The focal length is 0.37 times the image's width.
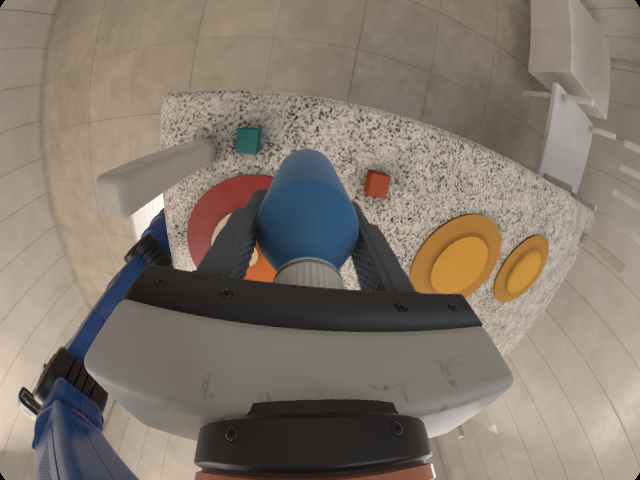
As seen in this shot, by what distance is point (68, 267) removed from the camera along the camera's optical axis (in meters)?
1.33

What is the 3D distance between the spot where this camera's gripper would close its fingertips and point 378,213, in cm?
34.6

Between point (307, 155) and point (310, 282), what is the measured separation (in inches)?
6.42

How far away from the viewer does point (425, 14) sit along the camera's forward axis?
750 millimetres

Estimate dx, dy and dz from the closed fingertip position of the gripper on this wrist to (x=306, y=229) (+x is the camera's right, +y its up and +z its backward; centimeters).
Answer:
(0.6, -2.3, 9.0)

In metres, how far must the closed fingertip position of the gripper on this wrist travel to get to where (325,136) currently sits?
0.29

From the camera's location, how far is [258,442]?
0.100ft

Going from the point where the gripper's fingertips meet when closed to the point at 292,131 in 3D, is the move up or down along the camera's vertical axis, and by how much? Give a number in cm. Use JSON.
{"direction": "up", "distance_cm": 18.0}

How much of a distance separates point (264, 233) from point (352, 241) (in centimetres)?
5.1

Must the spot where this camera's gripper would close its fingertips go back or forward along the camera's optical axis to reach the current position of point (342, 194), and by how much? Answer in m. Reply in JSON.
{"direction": "back", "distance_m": 0.065}

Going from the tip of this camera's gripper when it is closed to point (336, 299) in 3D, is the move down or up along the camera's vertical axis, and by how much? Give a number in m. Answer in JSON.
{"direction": "down", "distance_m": 0.048}

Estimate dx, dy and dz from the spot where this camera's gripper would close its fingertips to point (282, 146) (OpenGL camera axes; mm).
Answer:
(-61, 154, -232)

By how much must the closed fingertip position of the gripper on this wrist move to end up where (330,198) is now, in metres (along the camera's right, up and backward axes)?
(0.018, -0.005, 0.074)

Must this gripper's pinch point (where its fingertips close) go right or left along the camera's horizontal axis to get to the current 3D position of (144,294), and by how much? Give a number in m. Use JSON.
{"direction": "left", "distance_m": 0.043}

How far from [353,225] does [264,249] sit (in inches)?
2.12

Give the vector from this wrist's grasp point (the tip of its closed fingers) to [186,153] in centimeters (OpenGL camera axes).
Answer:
(-19.2, 10.4, -10.3)

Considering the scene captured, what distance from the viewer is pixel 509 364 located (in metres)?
1.52

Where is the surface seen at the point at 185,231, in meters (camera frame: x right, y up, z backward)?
(-0.324, 0.021, -0.513)

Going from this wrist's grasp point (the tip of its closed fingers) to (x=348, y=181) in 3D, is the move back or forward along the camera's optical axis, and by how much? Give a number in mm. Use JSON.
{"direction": "forward", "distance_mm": 274}

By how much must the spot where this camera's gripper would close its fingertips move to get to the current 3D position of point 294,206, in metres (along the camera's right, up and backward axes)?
(-0.001, -0.010, 0.081)
